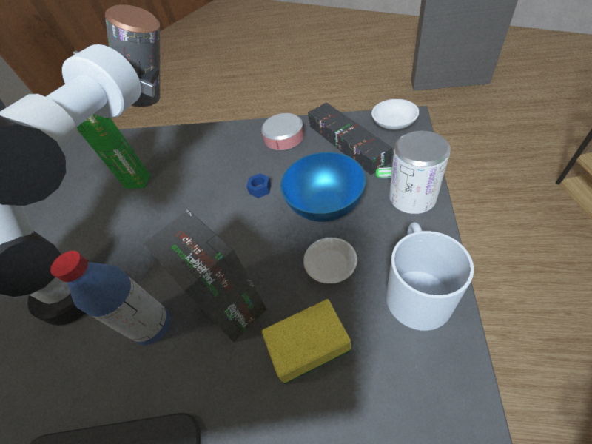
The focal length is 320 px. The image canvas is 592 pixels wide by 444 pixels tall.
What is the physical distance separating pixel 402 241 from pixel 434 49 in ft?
5.933

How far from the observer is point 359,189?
52.7 cm

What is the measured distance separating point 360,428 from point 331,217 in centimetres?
26.7

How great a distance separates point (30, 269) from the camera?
41.4 centimetres

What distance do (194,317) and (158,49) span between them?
1.271 feet

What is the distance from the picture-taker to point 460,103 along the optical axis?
1.831m

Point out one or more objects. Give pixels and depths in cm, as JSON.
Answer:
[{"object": "bowl", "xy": [330, 260], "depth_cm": 48.6}, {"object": "nut", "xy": [257, 182], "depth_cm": 60.6}, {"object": "box", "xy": [115, 151], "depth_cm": 58.2}]

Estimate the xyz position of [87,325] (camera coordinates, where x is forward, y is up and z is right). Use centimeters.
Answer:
(48.6, -15.4, -31.2)

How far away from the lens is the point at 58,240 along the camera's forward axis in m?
0.605

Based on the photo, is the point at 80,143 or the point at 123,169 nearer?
the point at 123,169

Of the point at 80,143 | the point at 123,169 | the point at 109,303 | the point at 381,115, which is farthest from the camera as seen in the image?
the point at 80,143

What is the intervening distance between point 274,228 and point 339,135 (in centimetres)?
21.7

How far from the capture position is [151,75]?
0.456 meters

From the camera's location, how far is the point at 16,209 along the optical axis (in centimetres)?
39.5

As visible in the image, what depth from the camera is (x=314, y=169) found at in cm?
57.1

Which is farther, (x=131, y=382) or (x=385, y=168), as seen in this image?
(x=385, y=168)

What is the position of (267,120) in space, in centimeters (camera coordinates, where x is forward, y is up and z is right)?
(67.4, 20.9, -5.9)

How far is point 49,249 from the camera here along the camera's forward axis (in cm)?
42.4
